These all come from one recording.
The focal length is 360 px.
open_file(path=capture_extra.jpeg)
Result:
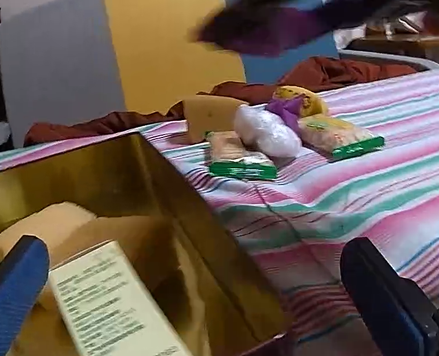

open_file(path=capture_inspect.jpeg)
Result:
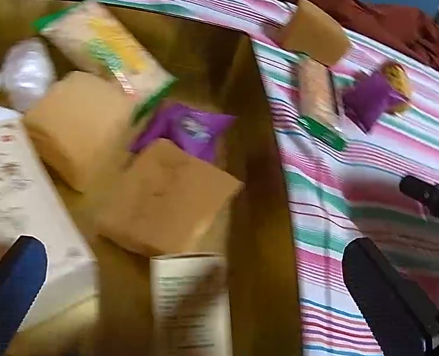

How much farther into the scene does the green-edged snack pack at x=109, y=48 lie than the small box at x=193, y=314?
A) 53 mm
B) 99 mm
B) 99 mm
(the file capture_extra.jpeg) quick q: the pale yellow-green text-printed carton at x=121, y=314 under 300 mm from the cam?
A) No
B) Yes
B) Yes
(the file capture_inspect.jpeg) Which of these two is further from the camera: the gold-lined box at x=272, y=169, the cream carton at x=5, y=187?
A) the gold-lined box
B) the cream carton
A) the gold-lined box
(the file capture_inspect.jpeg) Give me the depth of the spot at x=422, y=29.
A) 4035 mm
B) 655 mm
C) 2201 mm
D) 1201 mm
B) 655 mm
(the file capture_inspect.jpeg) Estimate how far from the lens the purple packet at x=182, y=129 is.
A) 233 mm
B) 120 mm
A) 233 mm
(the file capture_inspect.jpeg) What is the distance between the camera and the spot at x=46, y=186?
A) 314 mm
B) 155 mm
B) 155 mm
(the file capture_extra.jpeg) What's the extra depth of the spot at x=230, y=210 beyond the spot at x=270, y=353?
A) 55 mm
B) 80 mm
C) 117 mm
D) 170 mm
D) 170 mm
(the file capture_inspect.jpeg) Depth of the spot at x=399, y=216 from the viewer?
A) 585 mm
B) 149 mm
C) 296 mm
C) 296 mm
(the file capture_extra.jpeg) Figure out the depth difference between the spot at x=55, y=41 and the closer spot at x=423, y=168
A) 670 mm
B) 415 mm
A) 670 mm
